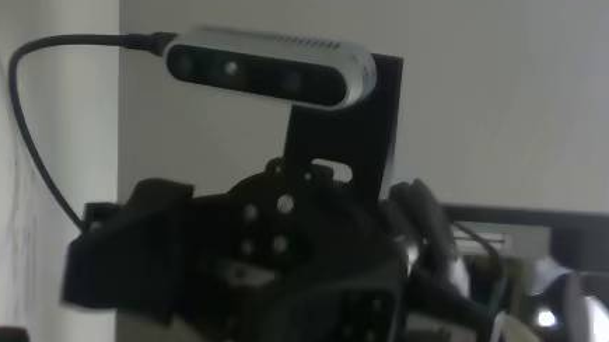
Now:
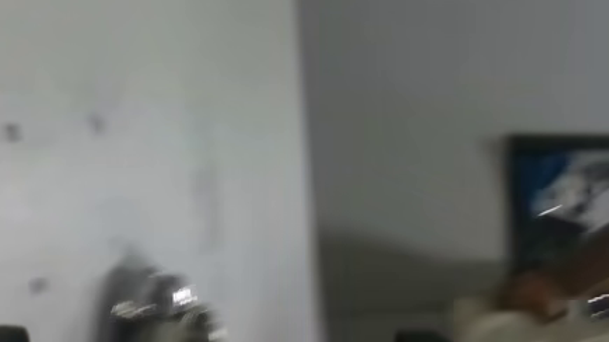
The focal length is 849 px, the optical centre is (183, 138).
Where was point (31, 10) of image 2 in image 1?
out of view
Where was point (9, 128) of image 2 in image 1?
out of view
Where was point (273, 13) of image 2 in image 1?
[93, 66]
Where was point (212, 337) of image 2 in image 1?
out of view
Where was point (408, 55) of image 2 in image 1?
[205, 112]
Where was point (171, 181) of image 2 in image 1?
out of view
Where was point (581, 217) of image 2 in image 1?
hidden
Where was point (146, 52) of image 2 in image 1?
out of view
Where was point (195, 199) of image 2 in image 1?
[10, 260]
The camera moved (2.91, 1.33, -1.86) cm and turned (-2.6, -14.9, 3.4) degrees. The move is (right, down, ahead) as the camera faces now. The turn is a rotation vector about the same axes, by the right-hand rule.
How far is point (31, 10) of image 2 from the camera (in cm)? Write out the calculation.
Match in image 1: out of view, so can't triangulate
Depth ≈ 39.0 cm
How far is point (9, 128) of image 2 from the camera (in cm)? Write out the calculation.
Match in image 1: out of view, so can't triangulate
Depth ≈ 37.0 cm
